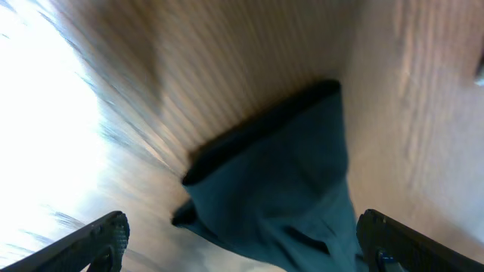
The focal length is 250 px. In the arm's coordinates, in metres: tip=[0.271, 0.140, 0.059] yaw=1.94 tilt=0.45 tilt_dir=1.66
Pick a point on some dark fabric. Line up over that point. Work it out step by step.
Dark fabric: pixel (269, 207)
Spot straight below the gripper: (193, 132)
Gap right in the picture ≈ 0.049 m
Gap up in the picture ≈ -0.073 m
Picture right, in the arm's axes = (cos(yaw), sin(yaw)) = (cos(1.94), sin(1.94)) = (-0.361, 0.933)
Picture up, in the arm's axes = (-sin(yaw), cos(yaw)) = (-0.933, -0.361)
Move = gap right * picture right + gap up * picture up = 0.049 * (-0.361, 0.933) + (-0.073) * (-0.933, -0.361) = (0.050, 0.072) m
Target = tip + move = (0.271, 0.140) + (0.050, 0.072) = (0.321, 0.212) m
Length of the move = sqrt(0.050^2 + 0.072^2) = 0.088 m
Lined up before the move (within 0.02 m)? 0.088 >= 0.02, so no
